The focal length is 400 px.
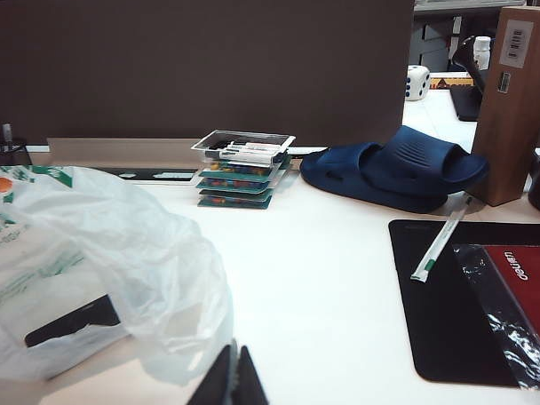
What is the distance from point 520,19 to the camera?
54.5 cm

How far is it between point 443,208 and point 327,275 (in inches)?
10.12

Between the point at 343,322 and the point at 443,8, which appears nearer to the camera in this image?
the point at 343,322

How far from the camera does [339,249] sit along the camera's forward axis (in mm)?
589

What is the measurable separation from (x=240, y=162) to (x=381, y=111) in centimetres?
30.5

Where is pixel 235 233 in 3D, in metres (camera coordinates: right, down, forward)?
(-0.055, 0.049, 0.645)

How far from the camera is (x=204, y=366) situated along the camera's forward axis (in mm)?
431

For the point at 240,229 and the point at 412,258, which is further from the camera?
the point at 240,229

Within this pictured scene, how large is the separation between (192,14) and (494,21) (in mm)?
3611

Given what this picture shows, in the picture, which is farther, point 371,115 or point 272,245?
point 371,115

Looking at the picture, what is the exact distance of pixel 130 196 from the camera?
0.49 m

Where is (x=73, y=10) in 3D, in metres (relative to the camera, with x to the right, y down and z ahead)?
(-0.390, -0.382, 0.803)

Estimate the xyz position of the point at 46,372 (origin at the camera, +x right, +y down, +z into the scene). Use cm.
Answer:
(-22.4, 17.1, 41.1)

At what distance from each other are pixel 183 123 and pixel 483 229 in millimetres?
625

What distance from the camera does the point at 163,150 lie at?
89.4 cm

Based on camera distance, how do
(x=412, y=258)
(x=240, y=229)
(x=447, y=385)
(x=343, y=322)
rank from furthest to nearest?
1. (x=240, y=229)
2. (x=412, y=258)
3. (x=343, y=322)
4. (x=447, y=385)

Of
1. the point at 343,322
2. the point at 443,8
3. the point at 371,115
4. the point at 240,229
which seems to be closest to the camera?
the point at 343,322

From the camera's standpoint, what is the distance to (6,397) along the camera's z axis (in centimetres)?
41.3

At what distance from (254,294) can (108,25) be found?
2.063 feet

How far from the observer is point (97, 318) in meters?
0.48

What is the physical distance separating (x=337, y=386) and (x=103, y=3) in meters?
0.79

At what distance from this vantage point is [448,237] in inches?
23.04

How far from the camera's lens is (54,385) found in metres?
0.42
